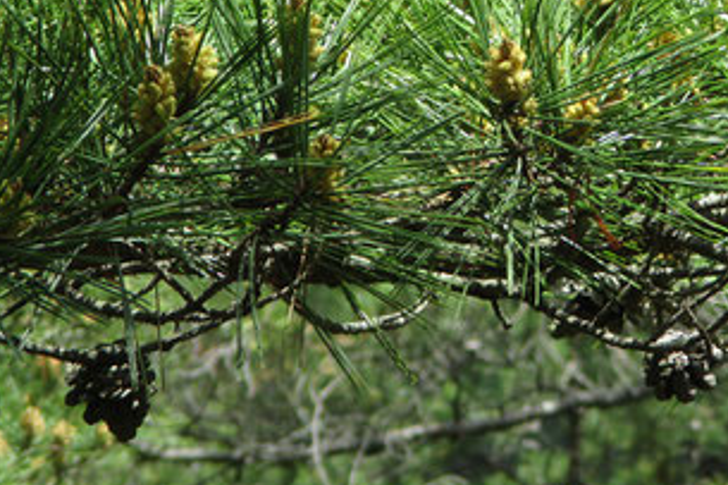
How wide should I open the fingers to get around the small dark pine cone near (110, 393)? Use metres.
About 0.05 m across.
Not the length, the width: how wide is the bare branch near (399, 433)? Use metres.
roughly 0.02 m
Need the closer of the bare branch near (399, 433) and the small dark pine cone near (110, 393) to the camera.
It's the small dark pine cone.
